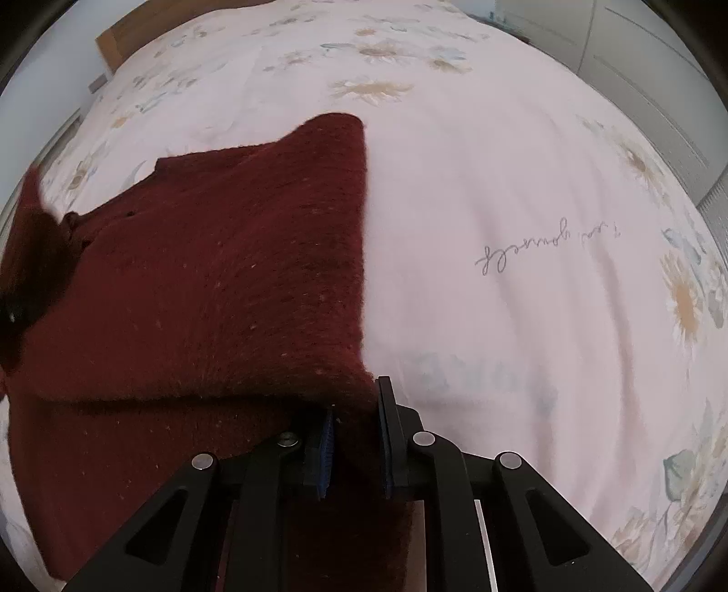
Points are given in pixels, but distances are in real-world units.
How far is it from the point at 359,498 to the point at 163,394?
4.00 inches

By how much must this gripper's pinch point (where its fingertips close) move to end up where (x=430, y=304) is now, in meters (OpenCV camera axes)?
(0.033, -0.039, 0.001)

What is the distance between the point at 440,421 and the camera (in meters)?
0.111

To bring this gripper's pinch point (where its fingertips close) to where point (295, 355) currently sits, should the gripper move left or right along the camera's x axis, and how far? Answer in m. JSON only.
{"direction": "left", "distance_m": 0.023}

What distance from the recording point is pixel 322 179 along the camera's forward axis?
0.412ft

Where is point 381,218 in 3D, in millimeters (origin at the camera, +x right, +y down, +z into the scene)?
(12, -50, 150)

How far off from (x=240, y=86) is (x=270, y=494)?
0.416 meters

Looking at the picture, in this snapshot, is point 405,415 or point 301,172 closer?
point 405,415

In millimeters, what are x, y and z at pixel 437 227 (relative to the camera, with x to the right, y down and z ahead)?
(43, -45, 145)

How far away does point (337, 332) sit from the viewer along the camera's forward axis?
0.103 metres

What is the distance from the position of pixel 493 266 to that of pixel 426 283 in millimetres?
39

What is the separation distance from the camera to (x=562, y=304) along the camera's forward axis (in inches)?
4.83

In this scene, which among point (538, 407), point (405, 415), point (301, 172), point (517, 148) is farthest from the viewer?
point (517, 148)

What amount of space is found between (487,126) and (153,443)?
12.46 inches

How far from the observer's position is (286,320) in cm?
10.4

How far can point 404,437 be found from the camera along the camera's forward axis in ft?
0.251

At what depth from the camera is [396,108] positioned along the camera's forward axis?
0.632 feet

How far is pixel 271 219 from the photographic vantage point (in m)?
0.123

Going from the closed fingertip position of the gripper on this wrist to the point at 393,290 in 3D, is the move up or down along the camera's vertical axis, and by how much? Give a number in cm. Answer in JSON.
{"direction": "up", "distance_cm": 4.6}

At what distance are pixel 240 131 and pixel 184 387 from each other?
22.5 centimetres

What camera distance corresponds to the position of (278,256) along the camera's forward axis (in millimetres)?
116

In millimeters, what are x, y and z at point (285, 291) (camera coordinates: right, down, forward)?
(-29, -7, 109)

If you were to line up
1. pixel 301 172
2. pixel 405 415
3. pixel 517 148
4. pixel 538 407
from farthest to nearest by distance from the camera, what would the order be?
pixel 517 148 > pixel 301 172 > pixel 538 407 > pixel 405 415

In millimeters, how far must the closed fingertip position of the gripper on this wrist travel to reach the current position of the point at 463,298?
65

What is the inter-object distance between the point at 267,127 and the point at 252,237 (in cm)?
14.9

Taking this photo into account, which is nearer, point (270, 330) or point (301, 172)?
point (270, 330)

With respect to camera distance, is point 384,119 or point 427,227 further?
point 384,119
